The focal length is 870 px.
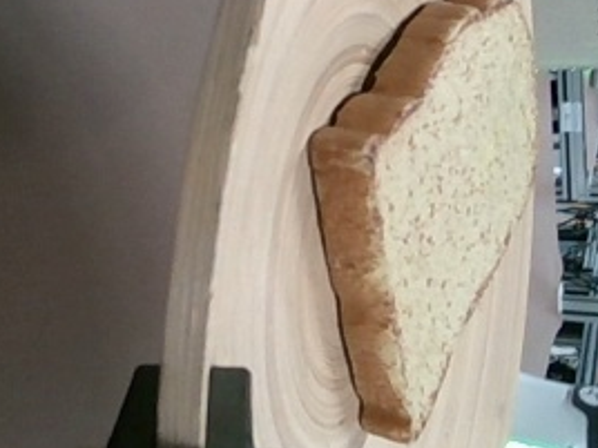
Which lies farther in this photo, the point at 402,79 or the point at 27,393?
the point at 27,393

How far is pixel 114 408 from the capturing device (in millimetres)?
365

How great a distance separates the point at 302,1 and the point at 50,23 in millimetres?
151

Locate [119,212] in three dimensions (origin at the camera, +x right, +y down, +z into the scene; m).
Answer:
(-0.076, -0.005, 0.361)

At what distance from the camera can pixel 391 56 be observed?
0.811 feet

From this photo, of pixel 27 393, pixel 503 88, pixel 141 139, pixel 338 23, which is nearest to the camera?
pixel 338 23

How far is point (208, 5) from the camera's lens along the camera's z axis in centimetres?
42.3

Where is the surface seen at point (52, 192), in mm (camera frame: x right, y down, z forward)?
(-92, -12, 320)

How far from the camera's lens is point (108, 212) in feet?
1.16

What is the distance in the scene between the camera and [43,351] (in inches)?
12.58

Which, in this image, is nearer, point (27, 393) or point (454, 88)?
point (454, 88)

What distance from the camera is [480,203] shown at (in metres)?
0.29

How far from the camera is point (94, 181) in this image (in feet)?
1.13

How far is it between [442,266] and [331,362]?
47 mm

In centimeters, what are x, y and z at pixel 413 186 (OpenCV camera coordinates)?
(3.1, -1.1, 24.1)

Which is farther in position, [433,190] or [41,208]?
[41,208]

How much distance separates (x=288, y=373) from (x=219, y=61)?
0.344 ft

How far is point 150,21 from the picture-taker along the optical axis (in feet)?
1.23

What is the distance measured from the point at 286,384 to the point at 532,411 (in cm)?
99.4

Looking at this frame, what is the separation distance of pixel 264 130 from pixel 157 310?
22.5 cm

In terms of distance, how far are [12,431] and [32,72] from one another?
0.13 metres

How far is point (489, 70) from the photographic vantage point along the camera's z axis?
0.905 feet

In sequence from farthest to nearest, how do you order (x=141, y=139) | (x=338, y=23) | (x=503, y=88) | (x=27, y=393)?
(x=141, y=139) → (x=27, y=393) → (x=503, y=88) → (x=338, y=23)
